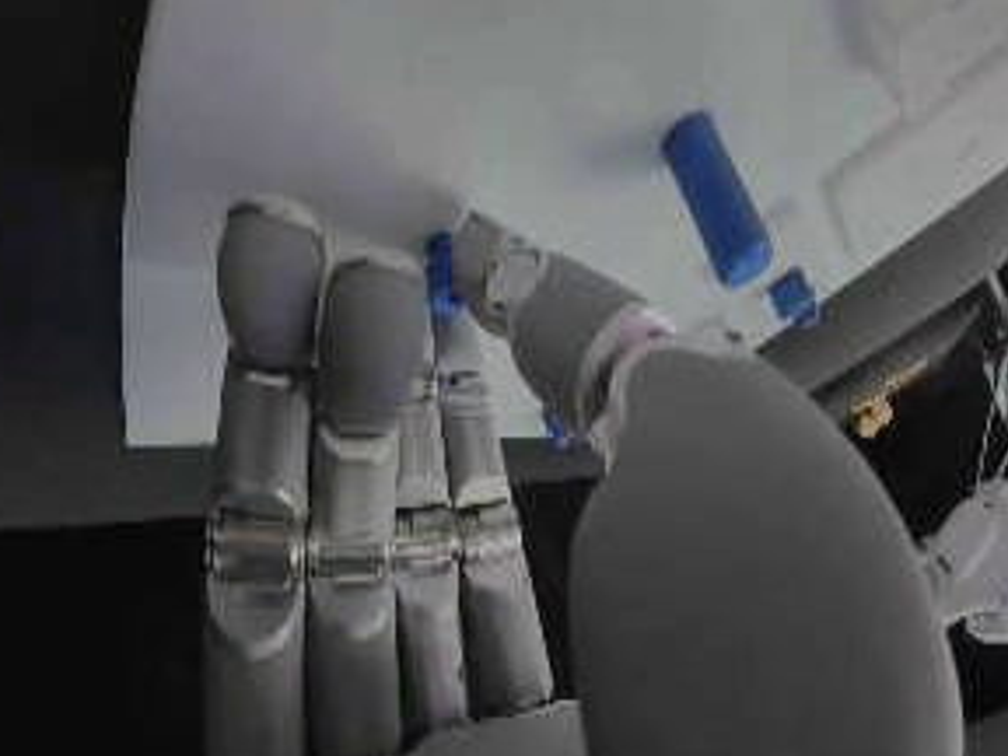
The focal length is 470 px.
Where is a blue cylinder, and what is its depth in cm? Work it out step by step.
Pixel: (719, 201)
Opposite edges: (682, 119), (753, 279)
Size in the image = √((753 − 682)² + (279 − 119)²) = 175 px
Real size ≈ 4.0 cm
Distance = focal length × real size ÷ size in the image = 470 × 4.0 ÷ 175 = 10.7 cm
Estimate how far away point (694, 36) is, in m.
0.10
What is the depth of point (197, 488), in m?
0.22
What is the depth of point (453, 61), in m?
0.09
